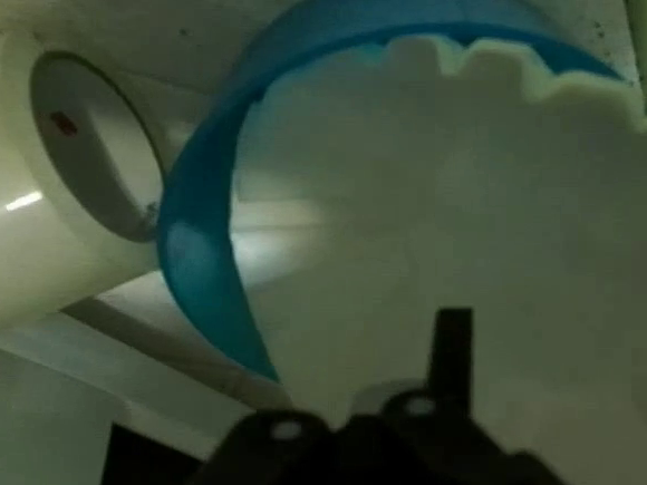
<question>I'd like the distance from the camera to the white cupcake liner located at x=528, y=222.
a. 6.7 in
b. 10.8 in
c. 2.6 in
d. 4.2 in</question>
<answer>a</answer>
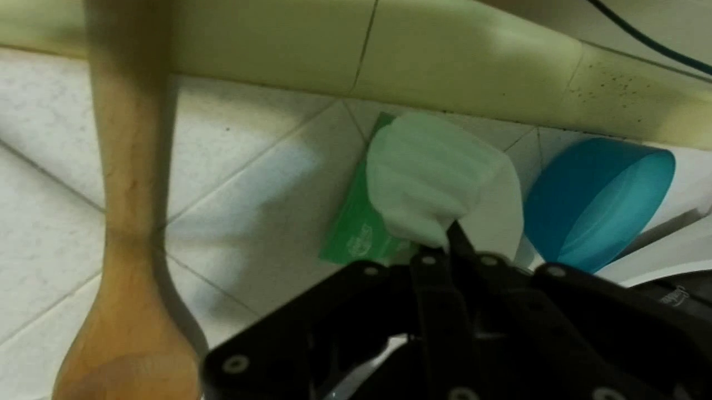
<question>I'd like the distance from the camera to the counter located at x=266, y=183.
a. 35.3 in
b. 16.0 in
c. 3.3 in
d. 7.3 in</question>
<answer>d</answer>
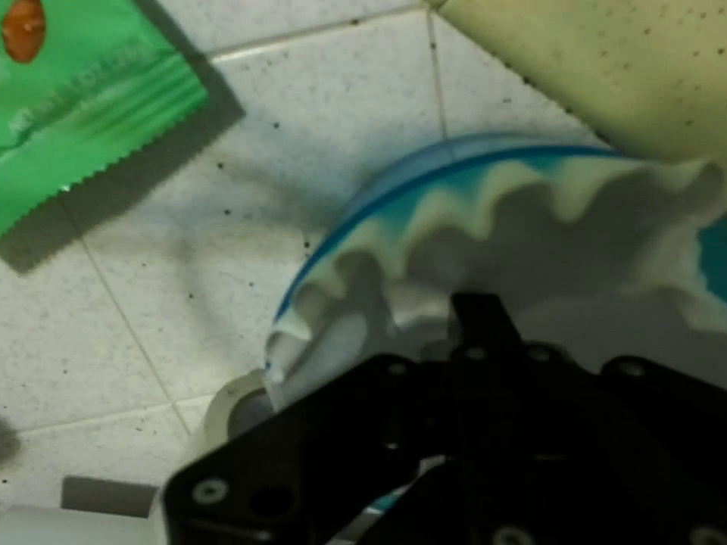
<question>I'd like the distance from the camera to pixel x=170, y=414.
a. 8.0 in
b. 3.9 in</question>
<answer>a</answer>
